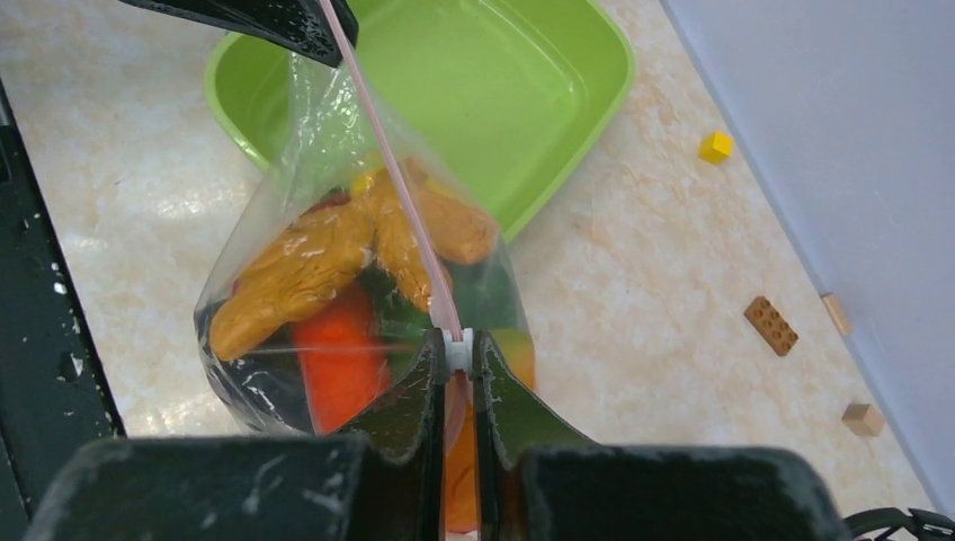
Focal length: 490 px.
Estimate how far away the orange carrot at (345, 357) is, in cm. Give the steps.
True span ≈ 3.3 cm
Edge pixels: (302, 368), (382, 348)
Span in pixels = √((382 - 302)² + (368 - 348)²) = 82 px
Distance = focal length · true span / span in pixels = 490 · 3.3 / 82 = 19.7 cm
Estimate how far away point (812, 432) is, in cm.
53.7
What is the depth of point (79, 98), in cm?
41.6
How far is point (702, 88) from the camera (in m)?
0.618
